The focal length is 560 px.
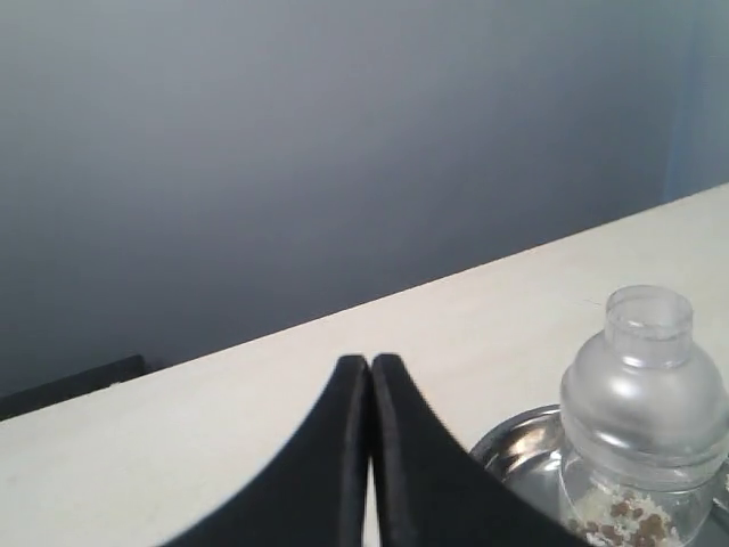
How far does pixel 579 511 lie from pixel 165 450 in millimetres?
385

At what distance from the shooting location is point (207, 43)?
0.802 meters

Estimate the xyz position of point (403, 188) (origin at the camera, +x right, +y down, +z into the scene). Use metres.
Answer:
(0.075, -0.108, 1.015)

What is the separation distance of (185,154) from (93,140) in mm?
124

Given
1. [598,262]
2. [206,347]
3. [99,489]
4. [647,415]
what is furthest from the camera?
[206,347]

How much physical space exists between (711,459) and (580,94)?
90.0cm

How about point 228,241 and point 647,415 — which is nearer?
point 647,415

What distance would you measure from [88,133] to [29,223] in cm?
16.1

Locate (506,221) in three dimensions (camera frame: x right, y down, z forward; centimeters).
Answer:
(29.0, -5.3, 113.4)

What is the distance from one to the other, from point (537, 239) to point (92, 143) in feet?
2.791

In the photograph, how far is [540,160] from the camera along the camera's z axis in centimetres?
109.8

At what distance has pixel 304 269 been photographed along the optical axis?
1017mm

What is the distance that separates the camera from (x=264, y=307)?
102.4cm

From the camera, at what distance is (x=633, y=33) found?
105.6cm

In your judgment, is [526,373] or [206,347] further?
[206,347]

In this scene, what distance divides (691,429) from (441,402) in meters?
0.296

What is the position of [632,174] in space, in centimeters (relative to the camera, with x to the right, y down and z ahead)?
(57.8, -15.7, 121.1)

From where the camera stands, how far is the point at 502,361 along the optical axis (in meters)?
0.602

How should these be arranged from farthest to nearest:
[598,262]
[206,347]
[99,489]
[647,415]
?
1. [206,347]
2. [598,262]
3. [99,489]
4. [647,415]

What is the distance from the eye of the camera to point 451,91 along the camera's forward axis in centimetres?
96.7

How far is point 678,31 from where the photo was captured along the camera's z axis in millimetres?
1101

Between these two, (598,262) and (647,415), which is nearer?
(647,415)

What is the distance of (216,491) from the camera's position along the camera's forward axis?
0.503m
